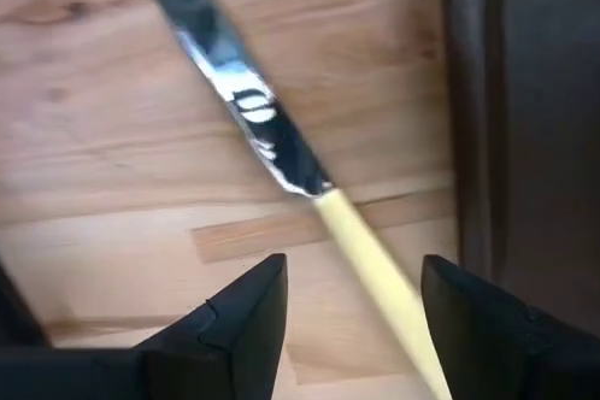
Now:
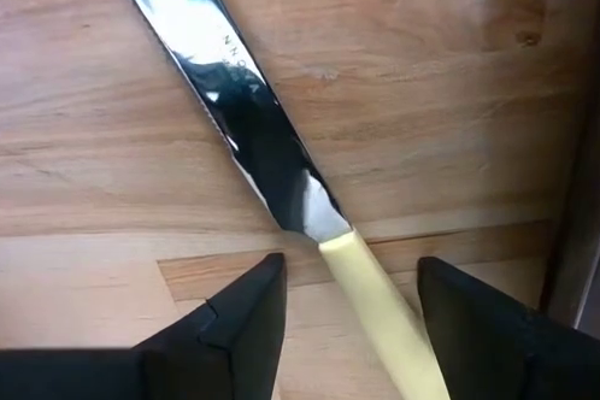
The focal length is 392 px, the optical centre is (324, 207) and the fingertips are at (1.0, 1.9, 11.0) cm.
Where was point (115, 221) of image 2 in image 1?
[163, 199]
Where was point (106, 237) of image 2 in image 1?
[156, 212]
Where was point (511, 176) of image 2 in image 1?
[435, 150]
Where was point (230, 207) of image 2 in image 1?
[246, 183]
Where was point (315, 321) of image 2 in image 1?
[315, 275]
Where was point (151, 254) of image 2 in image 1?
[187, 225]
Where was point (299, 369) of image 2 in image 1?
[304, 323]
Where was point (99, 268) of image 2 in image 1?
[149, 237]
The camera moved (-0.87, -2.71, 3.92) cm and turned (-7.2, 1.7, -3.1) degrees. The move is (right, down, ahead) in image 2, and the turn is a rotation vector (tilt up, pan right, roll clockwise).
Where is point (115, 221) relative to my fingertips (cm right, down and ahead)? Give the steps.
Match in image 1: (163, 199)
Lens distortion: small
With the camera's turn undone = (163, 199) rotated by (7.2, -1.7, 3.1) degrees = (149, 140)
Disparity in y = 140 - 221 = -81 px
Pixels from centre = 140 - 207 = -67 px
Depth = (focal length × move down - pixels from centre × move ahead) / disparity = (392 × (-2.71) - (-67) × 3.92) / (-81) = (-1062.32 - (-262.64)) / (-81) = -799.68 / (-81) = 9.9 cm
Right of the camera = (x - centre x) × depth / focal length = (115 - 324) × 9.9 / 392 = -5.3 cm
Down from the camera = (y - centre y) × depth / focal length = (221 - 207) × 9.9 / 392 = 0.4 cm
From the fingertips = (right, down, depth) - fingertips = (-5.3, 0.4, 9.9) - (1.0, 1.9, 11.0) = (-6.3, -1.5, -1.1) cm
Between the fingers? no
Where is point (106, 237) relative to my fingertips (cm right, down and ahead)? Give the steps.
Match in image 1: (156, 212)
Lens distortion: small
With the camera's turn undone = (156, 212) rotated by (7.2, -1.7, 3.1) degrees = (142, 153)
Disparity in y = 153 - 237 = -84 px
Pixels from centre = 153 - 207 = -54 px
Depth = (focal length × move down - pixels from centre × move ahead) / disparity = (392 × (-2.71) - (-54) × 3.92) / (-84) = (-1062.32 - (-211.68)) / (-84) = -850.64 / (-84) = 10.1 cm
Right of the camera = (x - centre x) × depth / focal length = (106 - 324) × 10.1 / 392 = -5.6 cm
Down from the camera = (y - centre y) × depth / focal length = (237 - 207) × 10.1 / 392 = 0.8 cm
From the fingertips = (right, down, depth) - fingertips = (-5.6, 0.8, 10.1) - (1.0, 1.9, 11.0) = (-6.6, -1.1, -0.9) cm
Between the fingers? no
